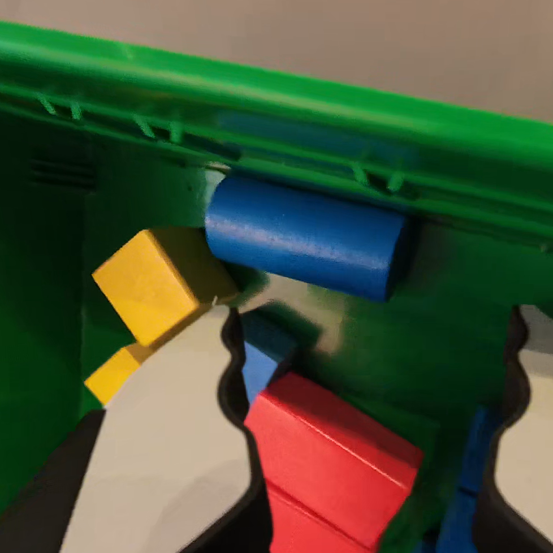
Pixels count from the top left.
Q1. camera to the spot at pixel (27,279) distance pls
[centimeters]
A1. 19.5

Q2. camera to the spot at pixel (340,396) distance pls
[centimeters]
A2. 17.3

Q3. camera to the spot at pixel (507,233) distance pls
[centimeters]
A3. 12.7

